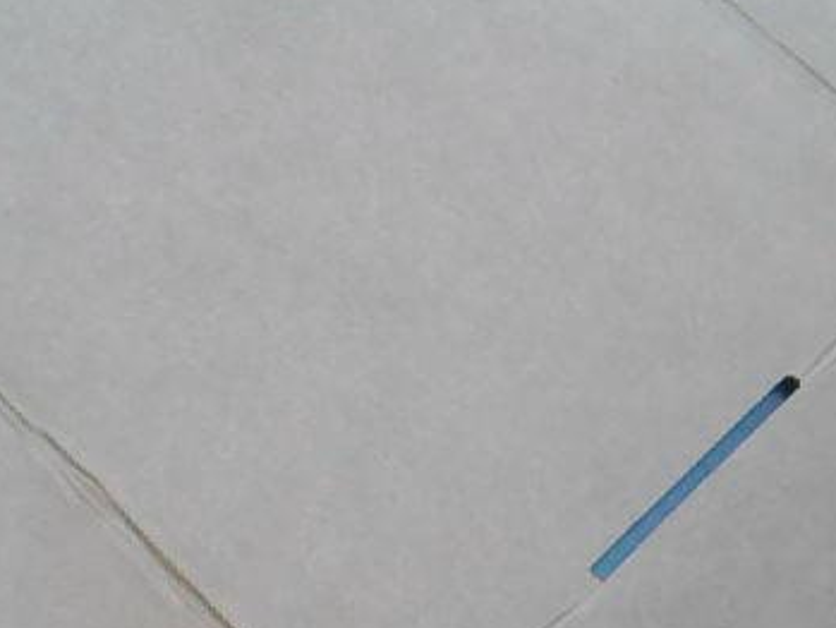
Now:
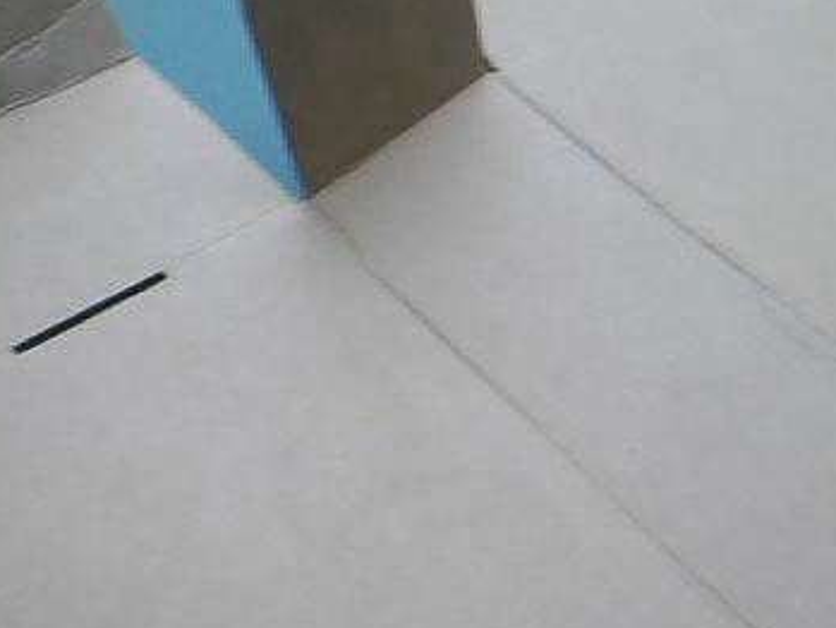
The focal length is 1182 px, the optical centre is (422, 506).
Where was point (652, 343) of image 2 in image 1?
out of view
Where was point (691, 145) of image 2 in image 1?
out of view
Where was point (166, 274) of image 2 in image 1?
out of view
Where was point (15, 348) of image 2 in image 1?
out of view
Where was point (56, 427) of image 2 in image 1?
out of view
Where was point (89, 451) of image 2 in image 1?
out of view
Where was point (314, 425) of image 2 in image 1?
out of view
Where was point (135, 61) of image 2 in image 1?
out of view
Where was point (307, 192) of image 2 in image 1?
out of view
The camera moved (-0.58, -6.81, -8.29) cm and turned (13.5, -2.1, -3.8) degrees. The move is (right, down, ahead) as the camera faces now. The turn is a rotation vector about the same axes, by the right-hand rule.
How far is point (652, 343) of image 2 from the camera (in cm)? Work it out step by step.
Match in image 1: out of view, so can't triangulate
Depth ≈ 40.4 cm
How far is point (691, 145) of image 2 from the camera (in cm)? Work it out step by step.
Match in image 1: out of view, so can't triangulate
Depth ≈ 45.7 cm
